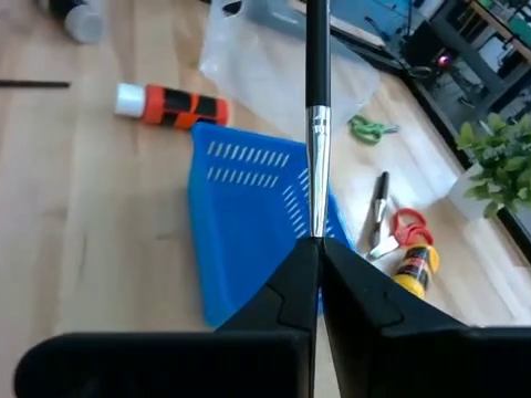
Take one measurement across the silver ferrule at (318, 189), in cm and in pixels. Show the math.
Physical span ≈ 4.0 cm
Opposite edges: (318, 105), (318, 237)
Apparent span = 237 - 105 = 132 px
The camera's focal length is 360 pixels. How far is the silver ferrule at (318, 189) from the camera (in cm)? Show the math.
Depth = focal length · physical span / apparent span = 360 · 4.0 / 132 = 10.9 cm
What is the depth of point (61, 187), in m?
0.25
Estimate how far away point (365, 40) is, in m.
0.77
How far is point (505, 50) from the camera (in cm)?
305.0
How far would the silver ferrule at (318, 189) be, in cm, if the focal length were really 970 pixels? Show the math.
Depth = focal length · physical span / apparent span = 970 · 4.0 / 132 = 29.4 cm
